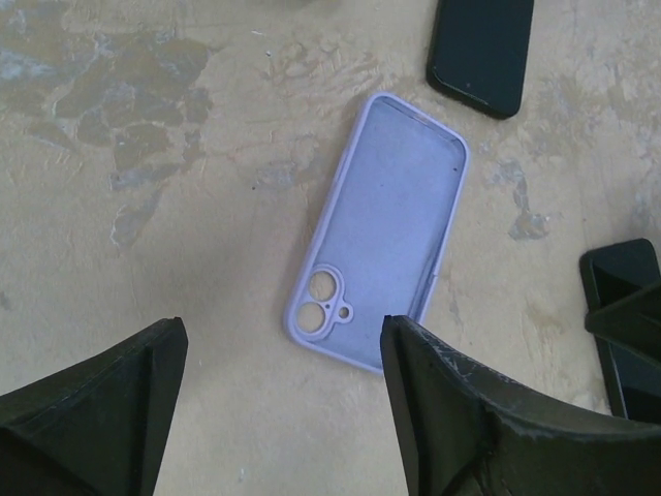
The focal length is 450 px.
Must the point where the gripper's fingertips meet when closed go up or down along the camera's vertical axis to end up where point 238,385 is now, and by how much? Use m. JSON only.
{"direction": "down", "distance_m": 0.042}

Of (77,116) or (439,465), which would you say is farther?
(77,116)

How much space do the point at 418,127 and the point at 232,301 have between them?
152mm

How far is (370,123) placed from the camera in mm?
261

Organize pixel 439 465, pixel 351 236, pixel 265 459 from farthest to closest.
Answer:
pixel 351 236 > pixel 265 459 > pixel 439 465

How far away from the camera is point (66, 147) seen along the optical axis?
0.202 meters

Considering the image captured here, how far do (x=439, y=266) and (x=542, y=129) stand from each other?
0.452 ft

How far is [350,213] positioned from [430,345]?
0.146 m

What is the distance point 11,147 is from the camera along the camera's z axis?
0.194 meters

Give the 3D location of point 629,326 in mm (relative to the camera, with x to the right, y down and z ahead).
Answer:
(183, 48, 279)

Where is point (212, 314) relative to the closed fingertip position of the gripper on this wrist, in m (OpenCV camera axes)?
(-0.044, 0.007, 0.071)

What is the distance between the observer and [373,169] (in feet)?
0.850

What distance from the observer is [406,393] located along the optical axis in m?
0.129

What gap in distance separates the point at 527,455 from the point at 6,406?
0.277 feet

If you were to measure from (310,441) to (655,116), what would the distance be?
1.197 feet

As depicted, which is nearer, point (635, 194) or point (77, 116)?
point (77, 116)

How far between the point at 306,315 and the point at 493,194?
0.489 feet

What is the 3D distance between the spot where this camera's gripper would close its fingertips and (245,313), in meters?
0.082

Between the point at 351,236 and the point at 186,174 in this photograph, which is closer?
the point at 186,174

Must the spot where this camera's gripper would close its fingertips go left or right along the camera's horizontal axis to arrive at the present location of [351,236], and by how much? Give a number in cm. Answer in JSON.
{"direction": "right", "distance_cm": 2.7}

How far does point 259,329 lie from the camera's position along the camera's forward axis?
0.742 ft

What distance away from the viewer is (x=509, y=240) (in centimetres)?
29.4

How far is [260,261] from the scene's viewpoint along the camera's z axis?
23.0cm

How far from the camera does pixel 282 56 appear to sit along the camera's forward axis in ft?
0.818

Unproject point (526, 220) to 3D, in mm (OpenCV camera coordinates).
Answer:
(130, -18, 301)

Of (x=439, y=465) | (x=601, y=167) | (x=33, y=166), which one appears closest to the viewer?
(x=439, y=465)

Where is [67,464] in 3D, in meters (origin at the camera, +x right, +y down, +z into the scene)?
(-0.047, 0.039, 0.076)
